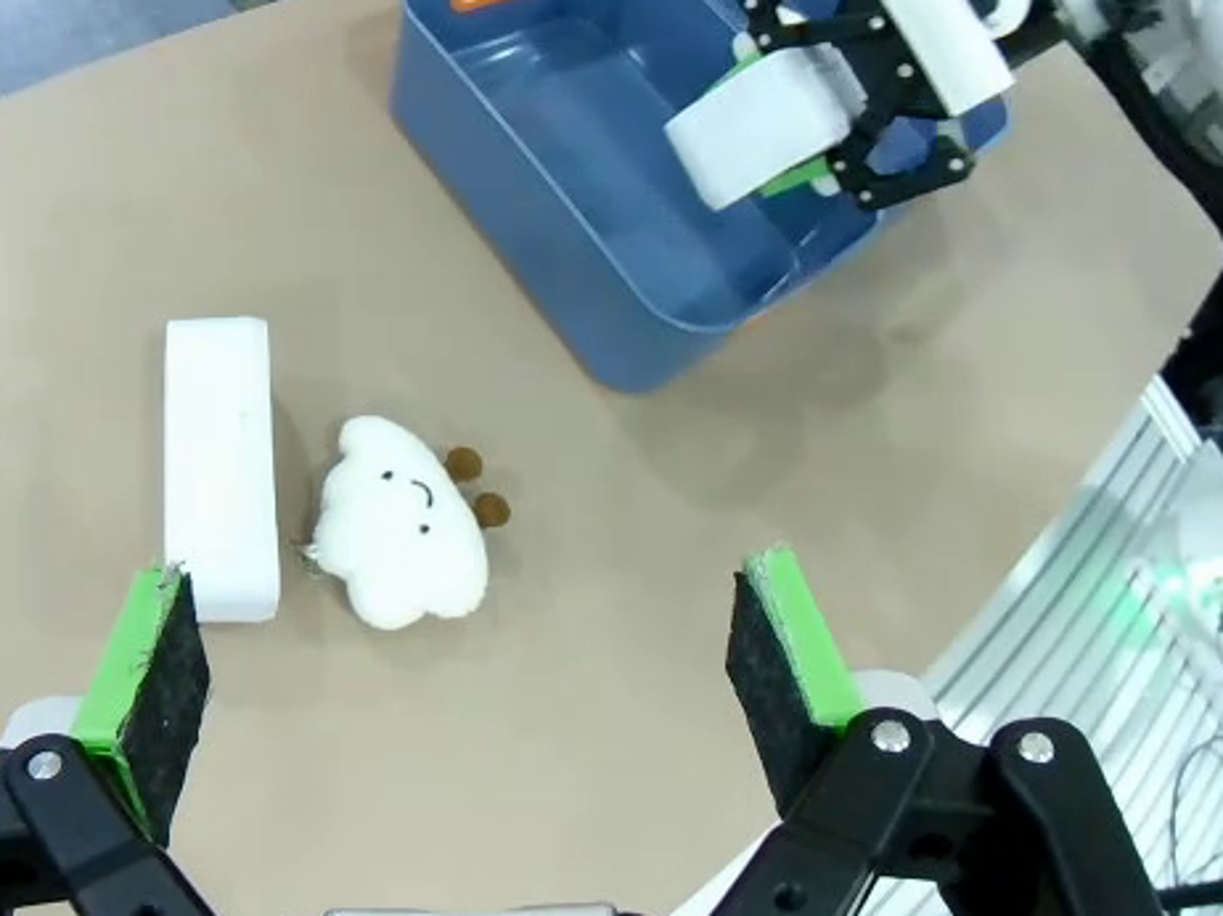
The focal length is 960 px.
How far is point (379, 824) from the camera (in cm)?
40.8
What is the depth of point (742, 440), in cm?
55.1
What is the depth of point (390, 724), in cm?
43.2
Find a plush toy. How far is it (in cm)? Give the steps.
Pixel: (398, 533)
Edges: (376, 624), (431, 453)
Size in the image = √((431 − 376)² + (624 − 453)²) = 180 px
Physical size ≈ 8.7 cm
Distance from the camera = focal length × physical size / size in the image = 960 × 8.7 / 180 = 46.4 cm
